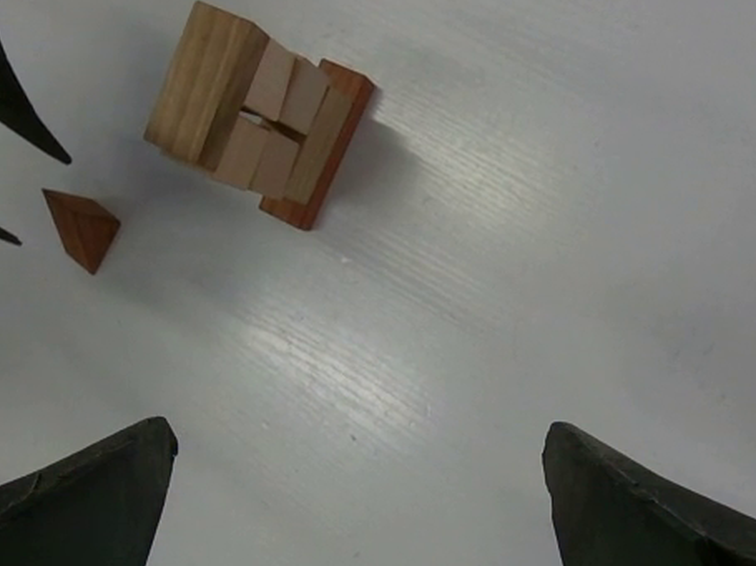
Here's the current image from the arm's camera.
[INFO] the tan block at column 216, row 62 span across: 32 mm
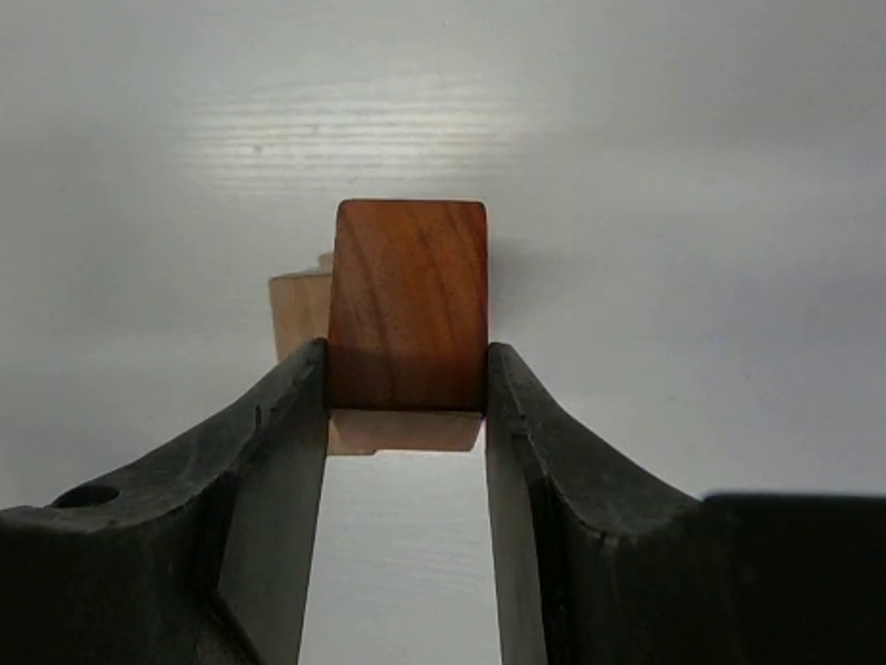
[INFO] the reddish-brown wood block span across: 29 mm
